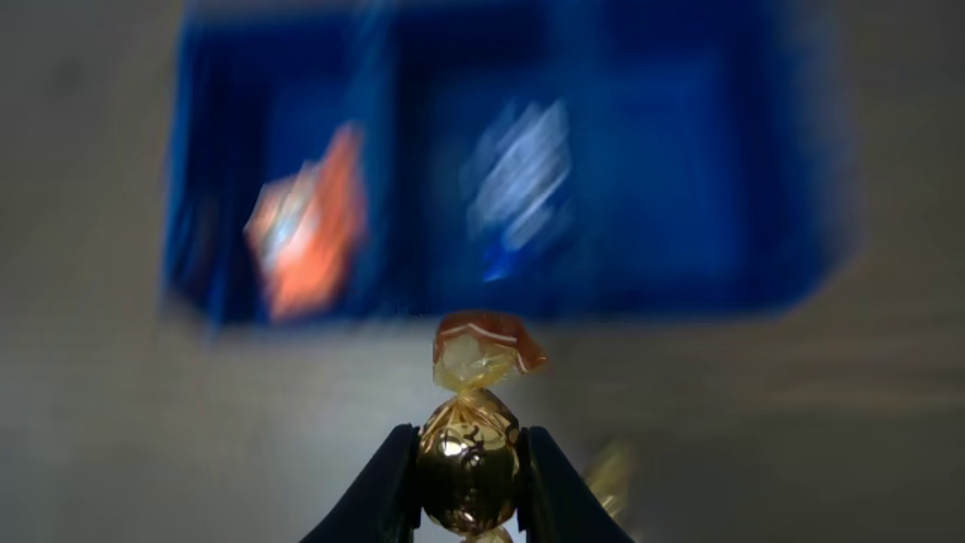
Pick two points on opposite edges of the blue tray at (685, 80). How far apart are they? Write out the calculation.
True span ≈ 37.4 cm
Opposite edges: (172, 164), (839, 154)
Span in the image = sqrt((839 - 172)^2 + (164 - 154)^2) = 667 px
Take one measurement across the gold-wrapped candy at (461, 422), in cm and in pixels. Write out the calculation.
True span ≈ 1.6 cm
Opposite edges: (430, 416), (517, 434)
Span in the image = sqrt((517 - 430)^2 + (434 - 416)^2) = 89 px
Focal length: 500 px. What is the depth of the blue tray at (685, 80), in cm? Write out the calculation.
Distance = focal length * true span / span in the image = 500 * 37.4 / 667 = 28.0 cm
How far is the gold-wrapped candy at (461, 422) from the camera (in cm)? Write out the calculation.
Distance = focal length * true span / span in the image = 500 * 1.6 / 89 = 9.0 cm
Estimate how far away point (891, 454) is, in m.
0.264
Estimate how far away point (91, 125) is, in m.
0.343
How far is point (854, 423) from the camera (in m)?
0.268
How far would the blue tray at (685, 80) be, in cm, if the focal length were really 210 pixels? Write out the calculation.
Distance = focal length * true span / span in the image = 210 * 37.4 / 667 = 11.8 cm
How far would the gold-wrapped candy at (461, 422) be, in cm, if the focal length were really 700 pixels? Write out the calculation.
Distance = focal length * true span / span in the image = 700 * 1.6 / 89 = 12.6 cm
